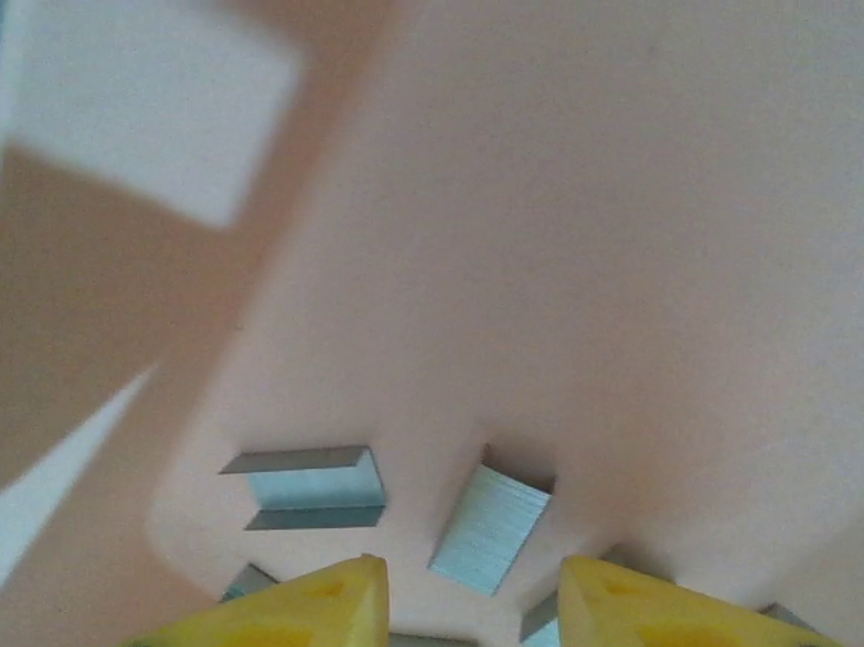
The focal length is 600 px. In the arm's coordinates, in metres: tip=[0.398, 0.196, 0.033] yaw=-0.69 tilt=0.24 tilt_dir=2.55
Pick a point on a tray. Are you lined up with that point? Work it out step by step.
Tray: at (665, 229)
Going straight down, the gripper lands at: (481, 563)
Error right in the picture ~ 0.022 m
Error up in the picture ~ 0.055 m
Picture right, in the arm's axes = (cos(yaw), sin(yaw)) = (cos(-0.69), sin(-0.69)) = (0.771, -0.637)
Picture up, in the arm's axes = (-sin(yaw), cos(yaw)) = (0.637, 0.771)
Move = error right * picture right + error up * picture up = 0.022 * (0.771, -0.637) + 0.055 * (0.637, 0.771) = (0.052, 0.028) m
New position = tip + move = (0.398, 0.196) + (0.052, 0.028) = (0.450, 0.224) m
Distance to move = sqrt(0.052**2 + 0.028**2) = 0.059 m
Lined up (within 0.02 m)? 0.059 >= 0.02, so no
